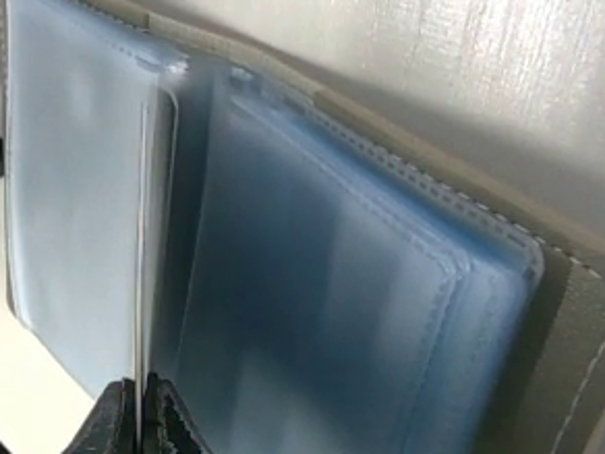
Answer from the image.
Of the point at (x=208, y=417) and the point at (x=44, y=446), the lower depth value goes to the point at (x=208, y=417).
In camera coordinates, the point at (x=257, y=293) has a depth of 0.143 m.
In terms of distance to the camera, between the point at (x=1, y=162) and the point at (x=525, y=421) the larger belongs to the point at (x=1, y=162).
